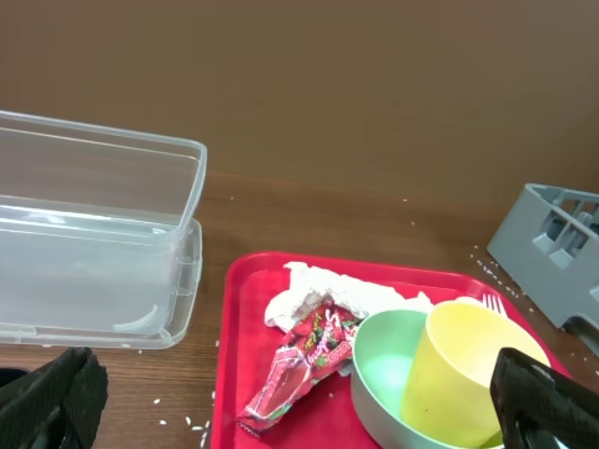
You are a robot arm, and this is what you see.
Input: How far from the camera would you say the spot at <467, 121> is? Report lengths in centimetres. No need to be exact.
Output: Approximately 62 cm
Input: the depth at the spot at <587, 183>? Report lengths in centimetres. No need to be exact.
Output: Approximately 71 cm
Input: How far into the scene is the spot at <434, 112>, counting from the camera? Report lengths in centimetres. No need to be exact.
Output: Approximately 60 cm
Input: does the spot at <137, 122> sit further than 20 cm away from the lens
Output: Yes
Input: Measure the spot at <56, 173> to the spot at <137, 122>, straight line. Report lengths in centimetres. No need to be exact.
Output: Approximately 17 cm
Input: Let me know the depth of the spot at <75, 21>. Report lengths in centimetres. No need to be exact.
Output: Approximately 49 cm
